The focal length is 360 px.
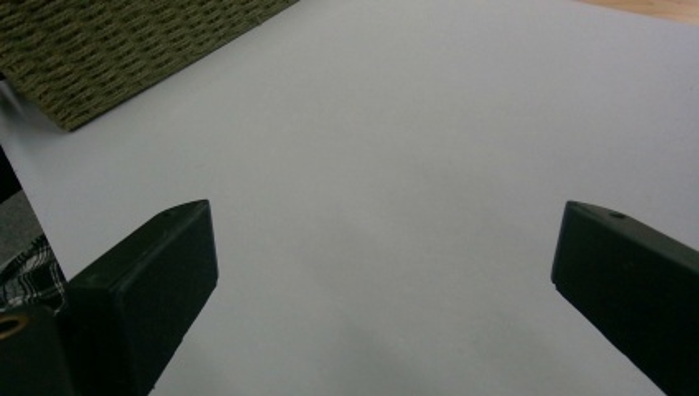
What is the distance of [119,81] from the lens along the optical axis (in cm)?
35.4

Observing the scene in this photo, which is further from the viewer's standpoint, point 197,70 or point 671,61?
point 197,70

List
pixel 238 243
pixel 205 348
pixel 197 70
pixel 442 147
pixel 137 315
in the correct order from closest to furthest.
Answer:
1. pixel 137 315
2. pixel 205 348
3. pixel 238 243
4. pixel 442 147
5. pixel 197 70

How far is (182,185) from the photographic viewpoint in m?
0.285

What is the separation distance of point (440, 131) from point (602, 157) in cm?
10.9

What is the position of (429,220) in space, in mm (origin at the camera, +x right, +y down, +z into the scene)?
(53, 14, 232)

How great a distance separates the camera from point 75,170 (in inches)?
12.40

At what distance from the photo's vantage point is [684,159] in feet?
0.750

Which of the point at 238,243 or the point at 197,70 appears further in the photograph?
the point at 197,70

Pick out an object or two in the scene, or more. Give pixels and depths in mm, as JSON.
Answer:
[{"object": "desk", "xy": [412, 124], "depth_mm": 287}]

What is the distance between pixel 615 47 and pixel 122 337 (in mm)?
394

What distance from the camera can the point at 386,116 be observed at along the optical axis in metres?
0.297

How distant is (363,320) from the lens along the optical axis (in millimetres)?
199

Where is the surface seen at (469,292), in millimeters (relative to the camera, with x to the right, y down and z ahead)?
(68, 53, 200)

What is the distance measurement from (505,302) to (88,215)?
12.08 inches

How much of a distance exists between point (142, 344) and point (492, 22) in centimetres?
40.0

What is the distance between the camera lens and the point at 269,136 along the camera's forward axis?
304 mm

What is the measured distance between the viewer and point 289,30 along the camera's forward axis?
407 mm
